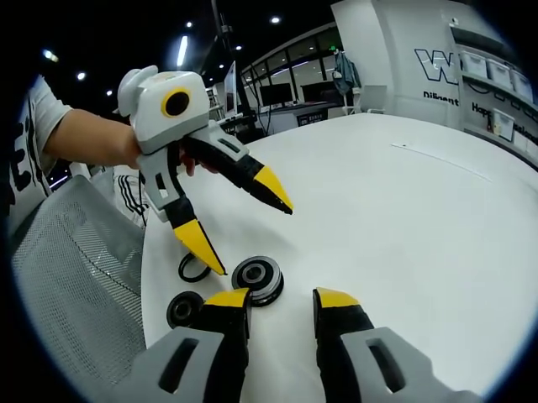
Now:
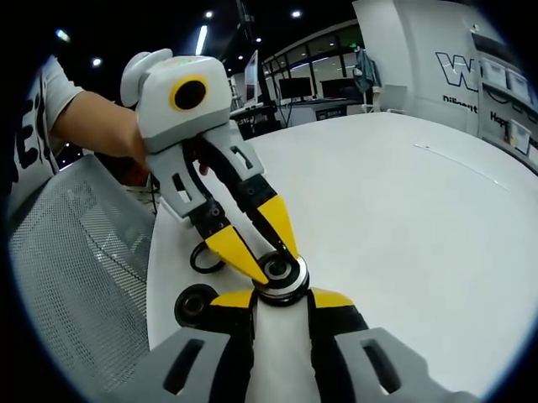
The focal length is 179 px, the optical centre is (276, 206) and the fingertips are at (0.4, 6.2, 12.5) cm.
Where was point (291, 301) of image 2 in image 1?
[268, 301]
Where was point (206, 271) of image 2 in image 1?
[193, 280]
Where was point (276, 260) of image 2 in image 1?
[253, 265]
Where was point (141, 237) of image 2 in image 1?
[133, 252]
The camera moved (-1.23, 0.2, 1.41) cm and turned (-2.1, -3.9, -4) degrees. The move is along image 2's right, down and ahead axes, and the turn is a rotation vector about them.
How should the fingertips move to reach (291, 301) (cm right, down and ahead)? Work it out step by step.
Same point in image 1: (268, 301)
Lens distortion: too large to triangulate
Depth ≈ 11.4 cm
Right of the camera ≈ 1.1 cm
Down from the camera ≈ 6.8 cm
From the fingertips = (right, down, depth) − fingertips = (1.1, 6.8, 11.4) − (0.4, 6.2, 12.5) = (0.7, 0.6, -1.1) cm
Between the fingers? yes
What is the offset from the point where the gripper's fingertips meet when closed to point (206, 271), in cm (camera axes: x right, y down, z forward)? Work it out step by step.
Same point in image 1: (193, 280)
Lens distortion: too large to triangulate
Depth ≈ 15.5 cm
Right of the camera ≈ -6.8 cm
Down from the camera ≈ 6.3 cm
From the fingertips = (right, down, depth) − fingertips = (-6.8, 6.3, 15.5) − (0.4, 6.2, 12.5) = (-7.2, 0.1, 3.0) cm
Between the fingers? no
